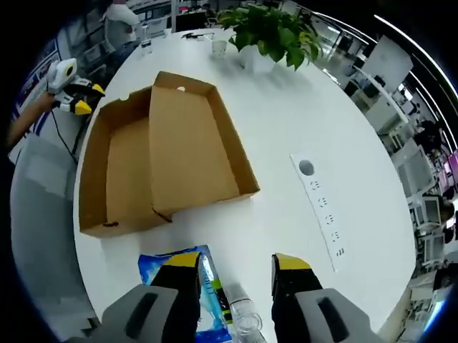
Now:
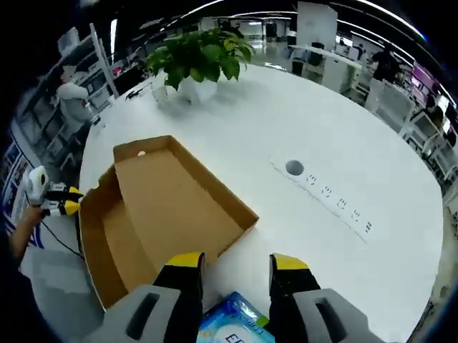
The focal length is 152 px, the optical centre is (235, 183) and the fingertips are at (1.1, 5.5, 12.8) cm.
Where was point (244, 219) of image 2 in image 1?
[246, 186]
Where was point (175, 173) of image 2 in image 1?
[205, 120]
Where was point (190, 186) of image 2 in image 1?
[213, 138]
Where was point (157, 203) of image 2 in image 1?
[178, 136]
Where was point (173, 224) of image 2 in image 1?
[185, 161]
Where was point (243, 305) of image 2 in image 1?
[206, 261]
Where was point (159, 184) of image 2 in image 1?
[187, 122]
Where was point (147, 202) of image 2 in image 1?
[169, 131]
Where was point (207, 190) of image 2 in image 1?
[226, 149]
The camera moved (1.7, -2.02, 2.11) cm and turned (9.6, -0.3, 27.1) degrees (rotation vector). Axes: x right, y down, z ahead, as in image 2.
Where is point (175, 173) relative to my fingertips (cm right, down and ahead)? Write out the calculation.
Same point in image 1: (205, 120)
Lens distortion: too large to triangulate
Estimated depth ≈ 30.0 cm
Right of the camera ≈ -12.6 cm
Down from the camera ≈ -2.2 cm
Offset = (right, down, depth) − fingertips = (-12.6, -2.2, 30.0) − (1.1, 5.5, 12.8) = (-13.7, -7.7, 17.2) cm
Between the fingers? no
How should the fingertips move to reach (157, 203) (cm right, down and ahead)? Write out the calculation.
Same point in image 1: (178, 136)
Lens distortion: too large to triangulate
Estimated depth ≈ 22.7 cm
Right of the camera ≈ -13.1 cm
Down from the camera ≈ 3.3 cm
Offset = (right, down, depth) − fingertips = (-13.1, 3.3, 22.7) − (1.1, 5.5, 12.8) = (-14.2, -2.2, 9.9) cm
Between the fingers? no
